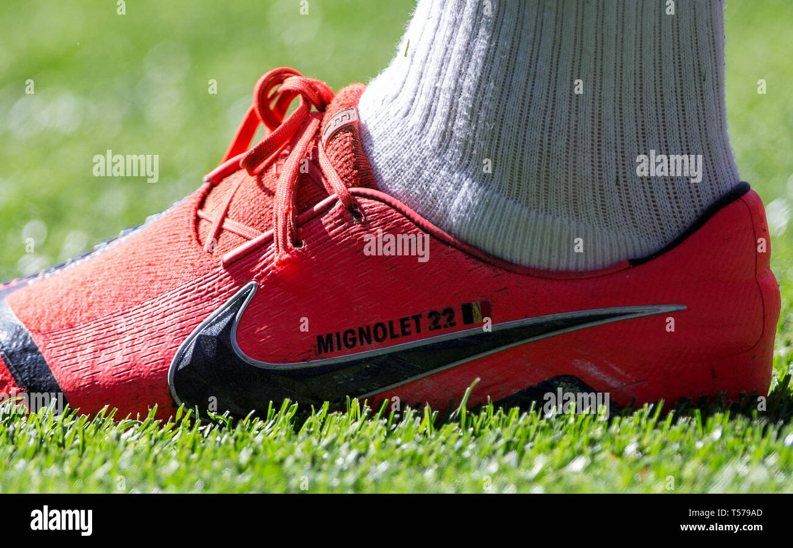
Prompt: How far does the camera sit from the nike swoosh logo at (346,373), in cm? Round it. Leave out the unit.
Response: 46

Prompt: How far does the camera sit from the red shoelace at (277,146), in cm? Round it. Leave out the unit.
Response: 48

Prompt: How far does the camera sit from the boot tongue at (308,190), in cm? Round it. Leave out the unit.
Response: 47

